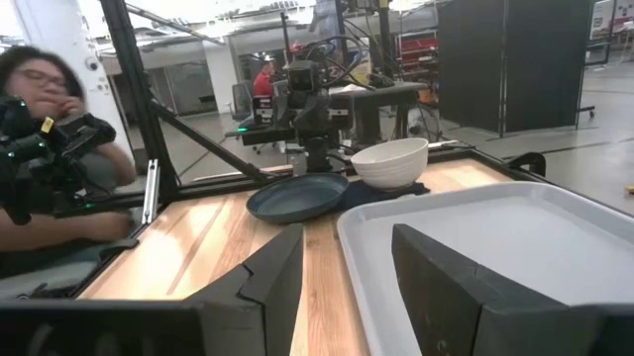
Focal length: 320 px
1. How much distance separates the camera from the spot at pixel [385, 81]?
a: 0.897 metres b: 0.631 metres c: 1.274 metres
c
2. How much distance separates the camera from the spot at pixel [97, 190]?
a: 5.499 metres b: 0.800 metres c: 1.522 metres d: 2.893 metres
b
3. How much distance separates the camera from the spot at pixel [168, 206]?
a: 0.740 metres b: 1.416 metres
a
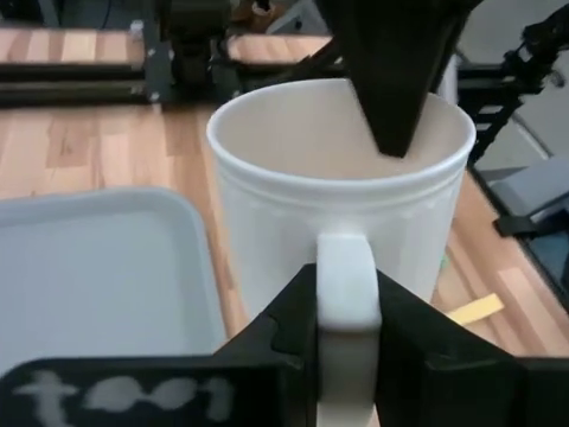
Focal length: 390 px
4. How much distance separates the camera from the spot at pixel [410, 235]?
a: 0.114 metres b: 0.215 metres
a
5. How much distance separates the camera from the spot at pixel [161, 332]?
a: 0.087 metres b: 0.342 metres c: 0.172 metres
b
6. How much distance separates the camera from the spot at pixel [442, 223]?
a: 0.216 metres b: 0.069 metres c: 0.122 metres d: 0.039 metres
c
